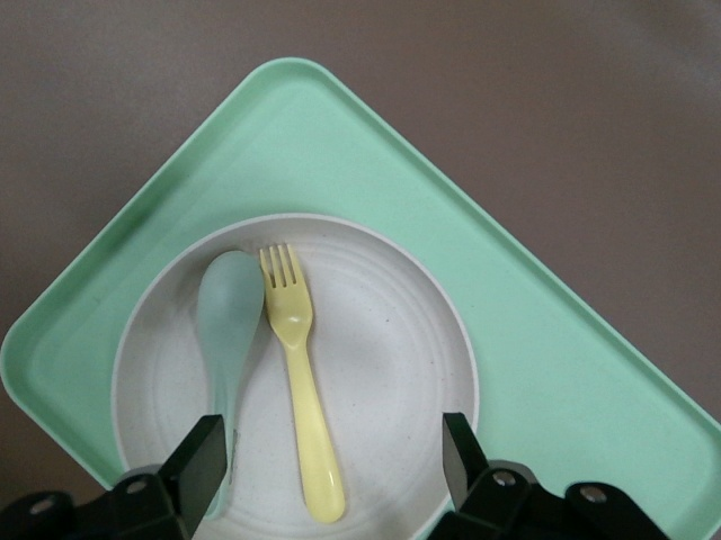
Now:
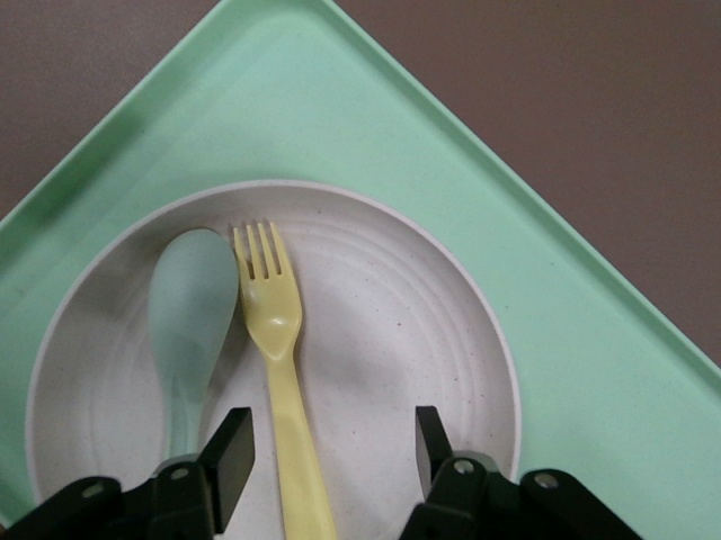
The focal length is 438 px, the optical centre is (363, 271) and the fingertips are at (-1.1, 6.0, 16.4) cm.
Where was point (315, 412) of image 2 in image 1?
[323, 389]
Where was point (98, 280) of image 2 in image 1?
[159, 291]
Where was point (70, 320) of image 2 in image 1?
[140, 321]
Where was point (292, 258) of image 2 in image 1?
[304, 270]
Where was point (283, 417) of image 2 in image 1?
[299, 394]
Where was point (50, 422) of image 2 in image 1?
[126, 397]
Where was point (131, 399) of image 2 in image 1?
[183, 381]
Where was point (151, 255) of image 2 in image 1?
[198, 271]
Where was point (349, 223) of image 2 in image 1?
[347, 243]
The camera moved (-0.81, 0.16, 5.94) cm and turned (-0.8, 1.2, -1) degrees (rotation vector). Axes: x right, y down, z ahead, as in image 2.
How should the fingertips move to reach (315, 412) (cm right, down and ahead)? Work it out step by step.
Same point in image 1: (323, 389)
Lens distortion: small
Corrected for the turn = (323, 389) rotated by (0.8, -1.2, 1) degrees = (312, 382)
Shift in y = 382 - 412 = -30 px
Pixels from centre = 382 - 271 = 111 px
Depth = (focal length × move down - pixels from centre × move ahead) / shift = (438 × 0.16 - 111 × 5.94) / (-30) = (70.08 - 659.34) / (-30) = -589.26 / (-30) = 19.6 cm
Right of the camera = (x - centre x) × depth / focal length = (315 - 363) × 19.6 / 438 = -2.1 cm
Down from the camera = (y - centre y) × depth / focal length = (412 - 271) × 19.6 / 438 = 6.3 cm
Offset = (right, down, depth) - fingertips = (-2.1, 6.3, 19.6) - (-1.1, 6.0, 16.4) = (-1.0, 0.3, 3.2) cm
Between the fingers? no
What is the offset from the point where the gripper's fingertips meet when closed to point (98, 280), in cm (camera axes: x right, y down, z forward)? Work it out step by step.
Same point in image 1: (159, 291)
Lens distortion: small
Corrected for the turn = (159, 291) rotated by (0.8, -1.2, 1) degrees = (148, 281)
Shift in x = 148 - 98 = 50 px
Pixels from centre = 148 - 363 = -215 px
Depth = (focal length × move right - pixels from centre × move ahead) / shift = (438 × (-0.81) - (-215) × 5.94) / 50 = (-354.78 - (-1277.1)) / 50 = 922.32 / 50 = 18.4 cm
Right of the camera = (x - centre x) × depth / focal length = (98 - 363) × 18.4 / 438 = -11.1 cm
Down from the camera = (y - centre y) × depth / focal length = (280 - 271) × 18.4 / 438 = 0.4 cm
Offset = (right, down, depth) - fingertips = (-11.1, 0.4, 18.4) - (-1.1, 6.0, 16.4) = (-10.0, -5.6, 2.0) cm
Between the fingers? no
